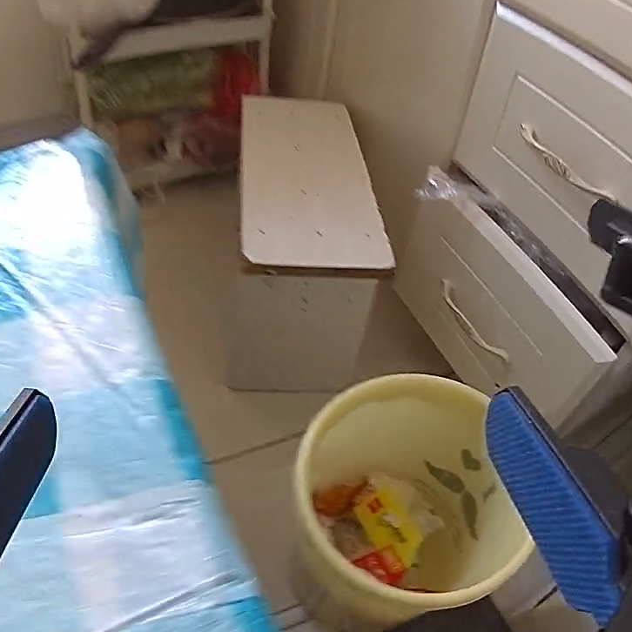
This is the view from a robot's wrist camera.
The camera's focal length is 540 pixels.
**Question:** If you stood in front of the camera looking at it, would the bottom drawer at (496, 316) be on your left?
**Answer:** Yes.

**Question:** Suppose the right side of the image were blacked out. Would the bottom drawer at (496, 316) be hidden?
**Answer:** Yes.

